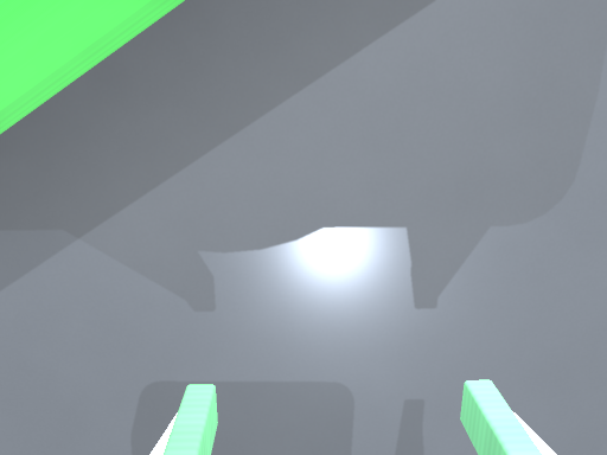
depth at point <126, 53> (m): 0.114
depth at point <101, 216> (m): 0.125
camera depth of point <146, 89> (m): 0.116
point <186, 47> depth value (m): 0.114
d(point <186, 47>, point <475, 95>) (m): 0.073
